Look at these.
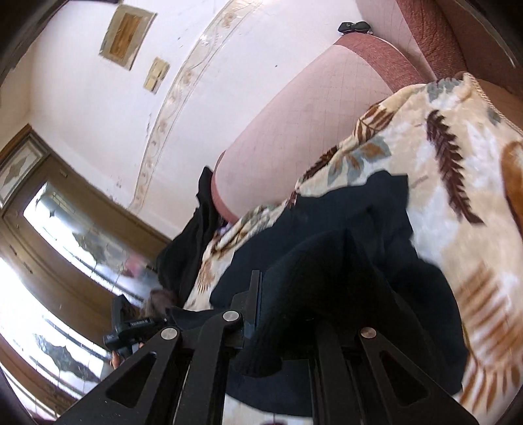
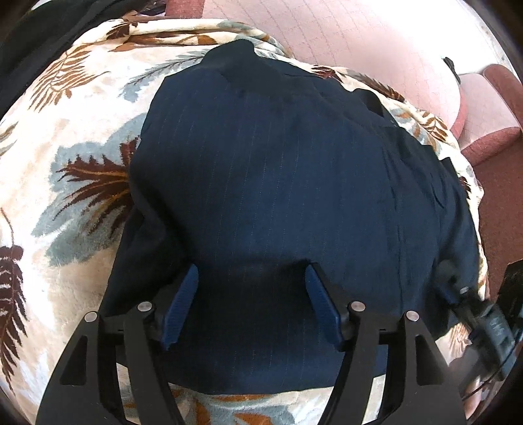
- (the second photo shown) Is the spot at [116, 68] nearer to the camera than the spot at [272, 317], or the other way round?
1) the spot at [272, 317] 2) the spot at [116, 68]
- 1)
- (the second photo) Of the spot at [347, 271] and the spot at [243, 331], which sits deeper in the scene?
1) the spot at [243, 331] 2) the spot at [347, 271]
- 2)
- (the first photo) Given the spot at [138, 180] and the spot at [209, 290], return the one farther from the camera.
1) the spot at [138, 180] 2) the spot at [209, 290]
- 1)
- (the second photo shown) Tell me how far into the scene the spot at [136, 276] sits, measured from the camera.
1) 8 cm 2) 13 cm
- 1)
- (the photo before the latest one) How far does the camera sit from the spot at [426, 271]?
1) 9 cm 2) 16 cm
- 2)
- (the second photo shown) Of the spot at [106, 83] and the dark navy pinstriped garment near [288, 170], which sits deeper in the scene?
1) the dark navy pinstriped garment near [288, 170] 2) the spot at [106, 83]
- 2)
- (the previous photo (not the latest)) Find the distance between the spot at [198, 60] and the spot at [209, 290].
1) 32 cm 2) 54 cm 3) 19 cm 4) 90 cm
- 4)
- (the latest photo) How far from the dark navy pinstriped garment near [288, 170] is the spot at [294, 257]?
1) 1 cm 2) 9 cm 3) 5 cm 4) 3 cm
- 3)
